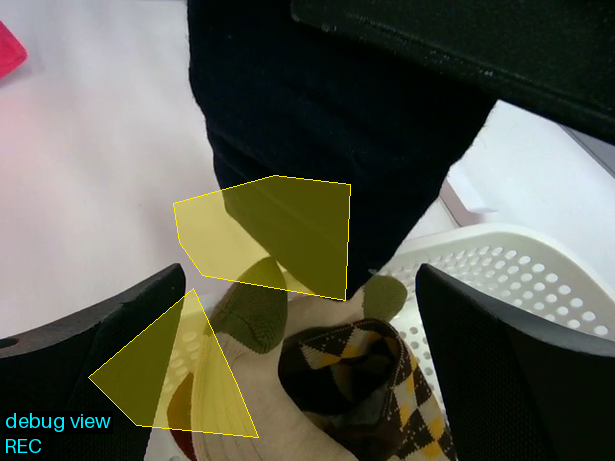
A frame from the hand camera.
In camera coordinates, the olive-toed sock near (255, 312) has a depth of 17.8 cm.
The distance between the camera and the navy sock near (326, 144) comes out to 9.7 cm.
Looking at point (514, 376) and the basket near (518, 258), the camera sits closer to point (514, 376).
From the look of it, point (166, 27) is 46.9 cm from the camera.
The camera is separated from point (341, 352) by 23.2 cm.
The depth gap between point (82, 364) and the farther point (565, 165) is 42.6 cm.
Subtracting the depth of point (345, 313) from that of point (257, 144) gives -12.8 cm.
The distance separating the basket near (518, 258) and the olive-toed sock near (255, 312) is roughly 21.8 cm.
